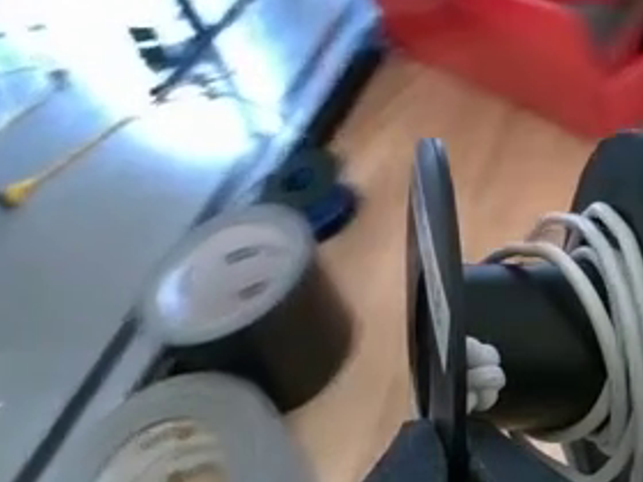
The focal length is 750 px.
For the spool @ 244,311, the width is 99mm.
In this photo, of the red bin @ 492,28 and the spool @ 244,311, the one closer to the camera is the spool.
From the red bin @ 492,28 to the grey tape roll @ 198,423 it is 337mm.
